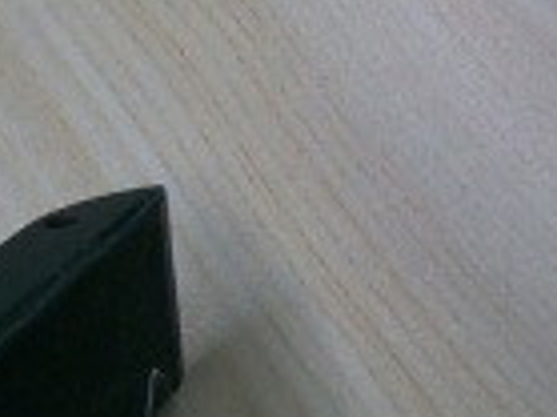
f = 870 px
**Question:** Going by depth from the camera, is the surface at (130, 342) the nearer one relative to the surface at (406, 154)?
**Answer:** Yes

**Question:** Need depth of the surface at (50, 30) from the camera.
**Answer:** About 0.130 metres

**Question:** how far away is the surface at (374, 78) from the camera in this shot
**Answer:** About 0.115 metres

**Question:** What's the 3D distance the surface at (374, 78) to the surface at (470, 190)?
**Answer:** About 0.021 metres

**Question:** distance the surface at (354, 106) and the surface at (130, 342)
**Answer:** About 0.047 metres

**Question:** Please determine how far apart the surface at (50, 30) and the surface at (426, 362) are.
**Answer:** About 0.071 metres

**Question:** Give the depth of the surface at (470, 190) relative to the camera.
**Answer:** About 0.105 metres

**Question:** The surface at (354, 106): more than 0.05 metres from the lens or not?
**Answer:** Yes

